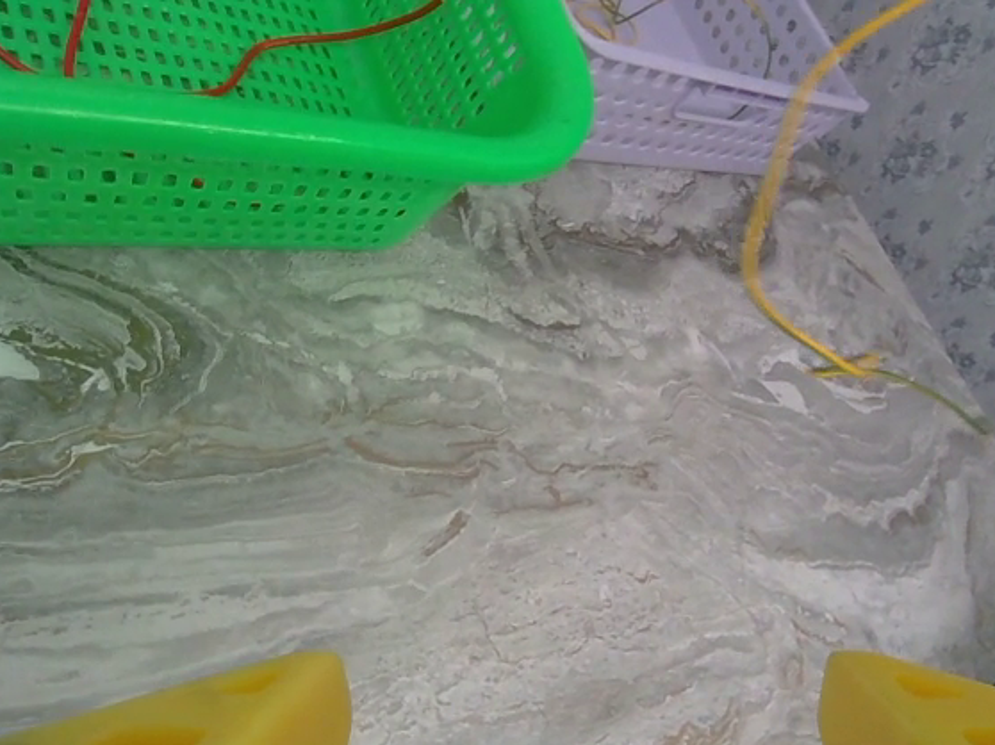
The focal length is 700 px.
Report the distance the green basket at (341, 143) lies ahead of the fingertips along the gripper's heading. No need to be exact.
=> 12 cm
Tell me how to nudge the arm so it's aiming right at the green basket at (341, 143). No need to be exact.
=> Left by 6 cm, then up by 6 cm
